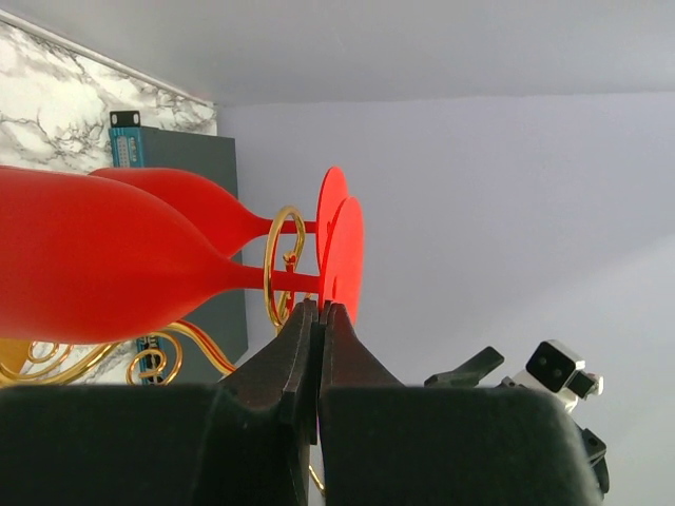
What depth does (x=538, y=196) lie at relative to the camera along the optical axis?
0.76 m

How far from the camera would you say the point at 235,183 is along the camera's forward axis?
2.669 ft

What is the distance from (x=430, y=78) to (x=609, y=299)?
0.51 m

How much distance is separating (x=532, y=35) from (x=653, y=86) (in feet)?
1.16

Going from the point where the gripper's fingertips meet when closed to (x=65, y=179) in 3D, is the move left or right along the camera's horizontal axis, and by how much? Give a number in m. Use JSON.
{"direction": "left", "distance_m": 0.078}

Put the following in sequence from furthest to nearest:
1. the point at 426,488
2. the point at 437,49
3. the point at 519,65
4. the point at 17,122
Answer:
the point at 519,65, the point at 437,49, the point at 17,122, the point at 426,488

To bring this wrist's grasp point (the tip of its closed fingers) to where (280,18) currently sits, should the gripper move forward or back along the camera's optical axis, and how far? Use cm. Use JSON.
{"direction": "forward", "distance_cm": 29.5}

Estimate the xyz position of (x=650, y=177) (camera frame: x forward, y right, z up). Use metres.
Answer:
(0.714, 0.541, 0.141)

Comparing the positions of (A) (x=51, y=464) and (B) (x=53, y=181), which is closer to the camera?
(A) (x=51, y=464)

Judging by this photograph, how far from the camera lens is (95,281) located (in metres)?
0.12

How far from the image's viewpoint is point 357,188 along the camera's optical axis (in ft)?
2.72

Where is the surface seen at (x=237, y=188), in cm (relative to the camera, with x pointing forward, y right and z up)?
(88.0, -22.0, 14.9)

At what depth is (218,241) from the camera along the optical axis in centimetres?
26.6

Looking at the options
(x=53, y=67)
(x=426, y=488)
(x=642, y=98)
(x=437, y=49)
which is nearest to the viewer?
(x=426, y=488)

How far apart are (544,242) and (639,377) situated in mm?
303

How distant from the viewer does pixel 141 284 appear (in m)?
0.12

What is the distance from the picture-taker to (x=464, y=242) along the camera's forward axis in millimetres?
798

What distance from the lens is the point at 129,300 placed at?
0.12 metres

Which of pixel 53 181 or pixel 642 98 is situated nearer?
pixel 53 181

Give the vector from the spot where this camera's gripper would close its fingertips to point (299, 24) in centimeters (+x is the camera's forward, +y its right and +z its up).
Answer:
(31.1, -4.0, 28.1)

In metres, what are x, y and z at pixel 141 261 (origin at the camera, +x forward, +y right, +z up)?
(0.124, -0.060, -0.001)

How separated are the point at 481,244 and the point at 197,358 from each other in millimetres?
556

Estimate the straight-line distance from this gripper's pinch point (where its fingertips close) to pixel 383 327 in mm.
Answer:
720

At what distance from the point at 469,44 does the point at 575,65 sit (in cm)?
18.8

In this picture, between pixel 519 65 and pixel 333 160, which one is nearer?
pixel 519 65

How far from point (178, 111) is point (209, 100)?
0.383 ft

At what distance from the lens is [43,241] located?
0.373 ft
